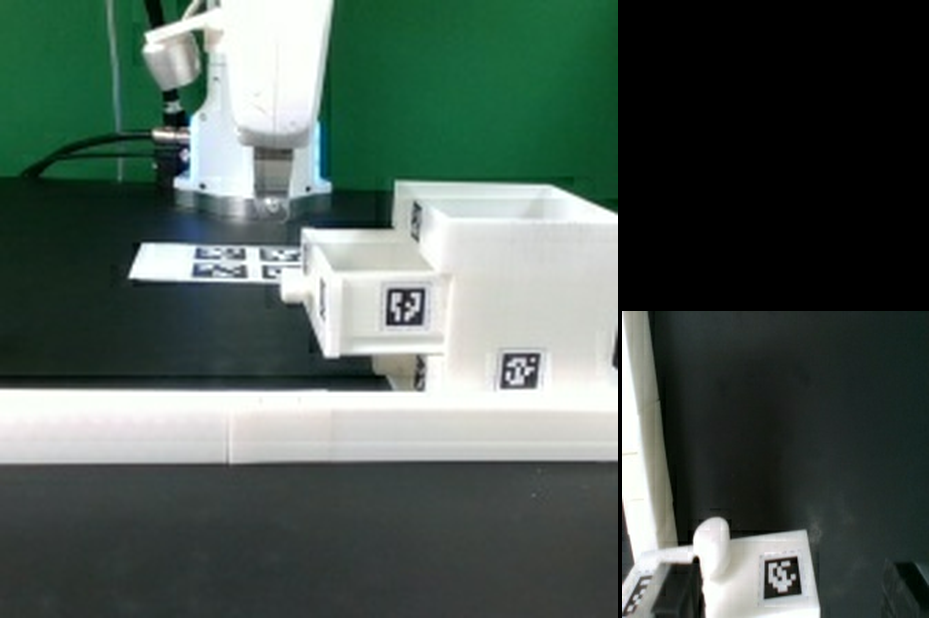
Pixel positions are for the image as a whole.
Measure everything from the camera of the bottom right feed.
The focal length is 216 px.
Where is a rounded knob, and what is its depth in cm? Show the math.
Pixel: (713, 544)
Endpoints: (693, 550), (729, 550)
Apparent span = 729 - 693 = 36 px
Real span ~ 1.9 cm
Depth = focal length * real span / apparent span = 216 * 1.9 / 36 = 11.4 cm
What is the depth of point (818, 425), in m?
0.18
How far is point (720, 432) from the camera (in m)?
0.18
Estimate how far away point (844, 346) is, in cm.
17.1
